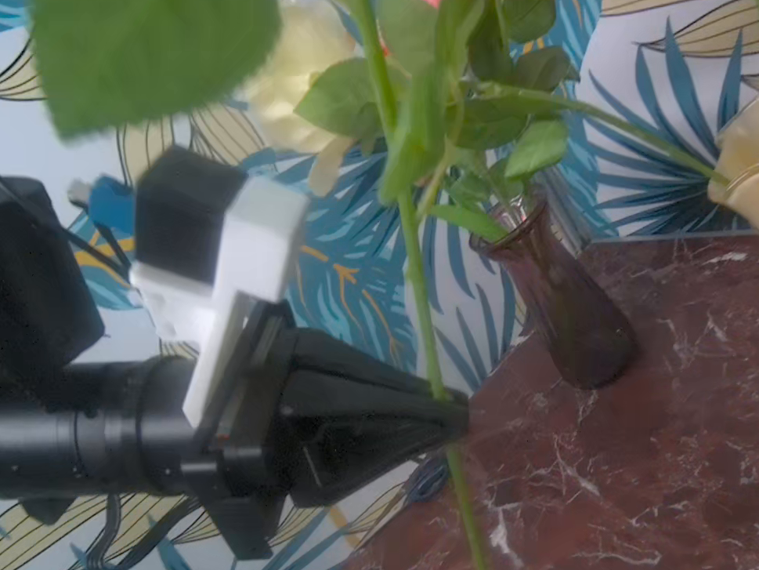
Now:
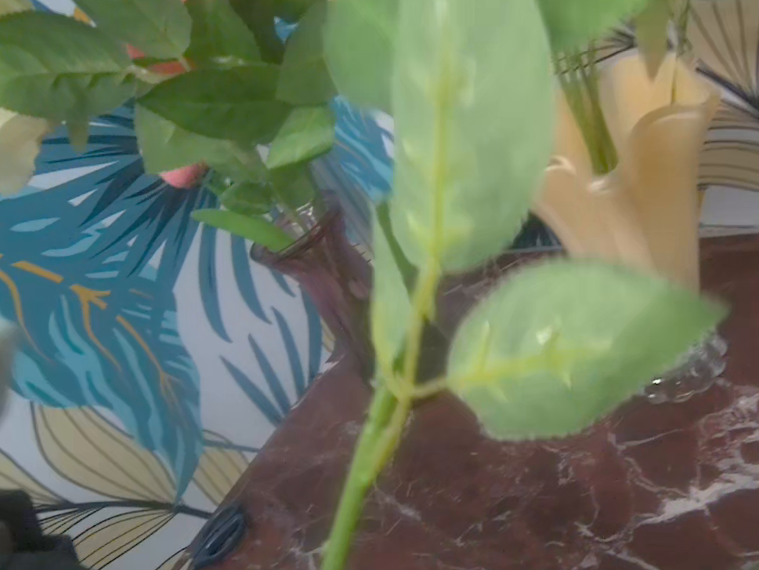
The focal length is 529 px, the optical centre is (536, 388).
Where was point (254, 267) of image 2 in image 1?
[466, 250]
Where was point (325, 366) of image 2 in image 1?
[517, 339]
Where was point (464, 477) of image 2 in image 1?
[643, 460]
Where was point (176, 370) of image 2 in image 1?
[401, 336]
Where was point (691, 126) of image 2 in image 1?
out of view
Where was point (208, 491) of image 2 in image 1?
hidden
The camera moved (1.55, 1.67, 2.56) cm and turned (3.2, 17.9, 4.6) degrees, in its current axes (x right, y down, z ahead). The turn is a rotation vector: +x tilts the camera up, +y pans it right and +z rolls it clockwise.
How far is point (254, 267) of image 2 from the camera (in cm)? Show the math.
In image 1: (466, 250)
Lens distortion: small, but non-square pixels can throw off triangulation
Estimated depth ≈ 73.3 cm
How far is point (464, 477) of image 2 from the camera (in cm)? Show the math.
In image 1: (643, 460)
Lens distortion: small
With the camera's turn undone = (643, 460) rotated by (-3.2, -17.9, -4.6) degrees = (483, 487)
Disparity in x = 483 − 464 = 19 px
Pixels from centre = 483 − 536 = -53 px
Depth = (focal length × move right − pixels from centre × move ahead) / disparity = (529 × 1.55 − (-53) × 2.56) / 19 = (819.95 − (-135.68)) / 19 = 955.63 / 19 = 50.3 cm
